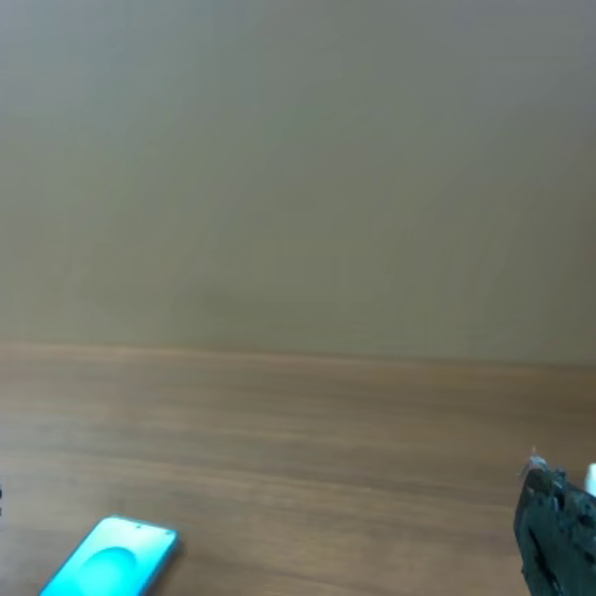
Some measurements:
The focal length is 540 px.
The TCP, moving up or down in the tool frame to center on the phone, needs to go 254mm down.
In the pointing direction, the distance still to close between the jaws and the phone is 186mm.
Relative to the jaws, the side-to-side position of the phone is 104mm left.
